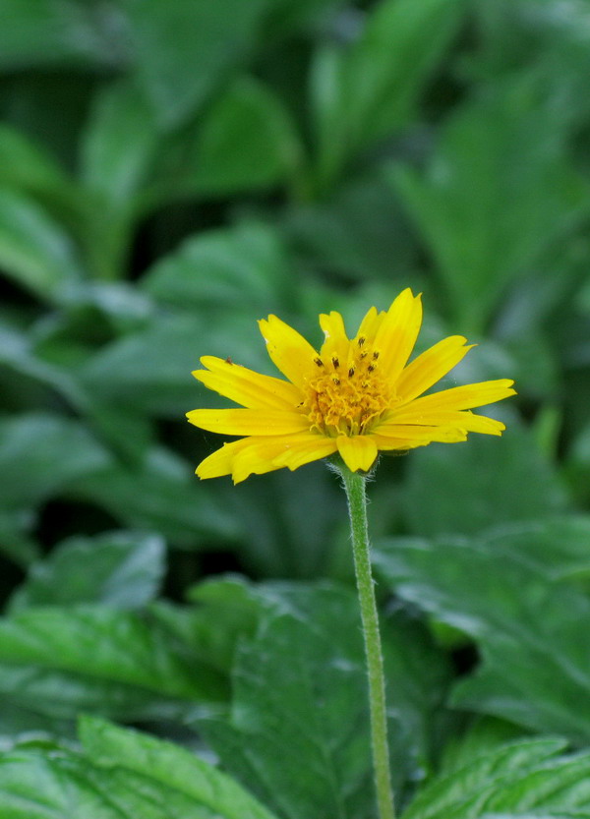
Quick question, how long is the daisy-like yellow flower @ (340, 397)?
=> around 2.8 cm
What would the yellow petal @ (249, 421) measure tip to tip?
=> around 1.0 cm
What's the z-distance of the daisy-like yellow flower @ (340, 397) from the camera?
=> around 13.2 cm
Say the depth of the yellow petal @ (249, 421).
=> around 12.7 cm
